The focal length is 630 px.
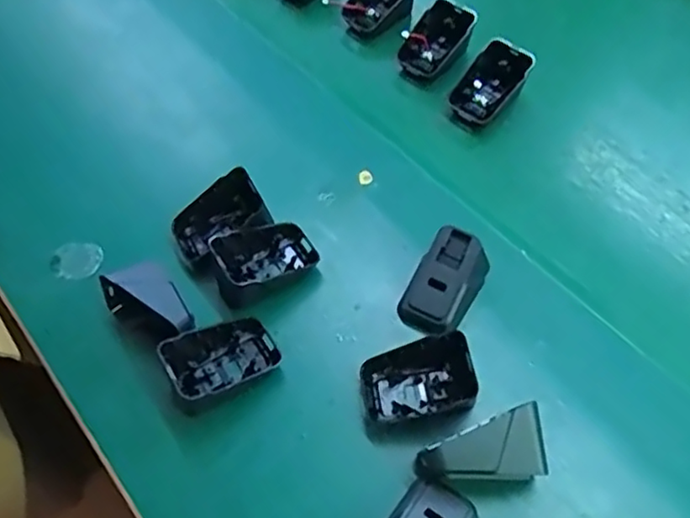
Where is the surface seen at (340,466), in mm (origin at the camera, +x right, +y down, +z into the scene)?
(-3, 125, 377)

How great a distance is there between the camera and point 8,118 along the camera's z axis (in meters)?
0.59

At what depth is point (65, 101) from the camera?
583mm

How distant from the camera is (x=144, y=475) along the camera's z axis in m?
0.38

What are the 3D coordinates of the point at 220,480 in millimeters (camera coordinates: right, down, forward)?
(-75, 134, 378)

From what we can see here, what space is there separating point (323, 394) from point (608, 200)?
26.2 centimetres

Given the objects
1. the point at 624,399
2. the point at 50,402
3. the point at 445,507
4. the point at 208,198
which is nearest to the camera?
the point at 445,507

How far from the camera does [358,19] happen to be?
582 millimetres

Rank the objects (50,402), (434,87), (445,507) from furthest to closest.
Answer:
(50,402), (434,87), (445,507)

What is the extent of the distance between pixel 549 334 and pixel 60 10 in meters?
0.58

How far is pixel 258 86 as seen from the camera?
21.36 inches

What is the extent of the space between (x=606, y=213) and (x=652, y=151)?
0.08 m

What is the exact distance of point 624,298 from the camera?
427mm

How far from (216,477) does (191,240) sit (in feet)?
0.55

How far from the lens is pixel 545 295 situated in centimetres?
42.3

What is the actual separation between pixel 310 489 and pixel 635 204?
315mm

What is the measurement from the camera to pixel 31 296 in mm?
455

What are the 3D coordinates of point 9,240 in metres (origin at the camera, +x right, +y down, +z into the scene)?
(-0.291, -0.016, 0.544)

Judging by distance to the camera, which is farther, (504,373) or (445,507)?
(504,373)

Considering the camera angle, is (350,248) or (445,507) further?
(350,248)

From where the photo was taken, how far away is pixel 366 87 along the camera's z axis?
552mm

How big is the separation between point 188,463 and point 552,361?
9.28 inches

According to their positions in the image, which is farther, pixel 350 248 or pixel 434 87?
pixel 434 87
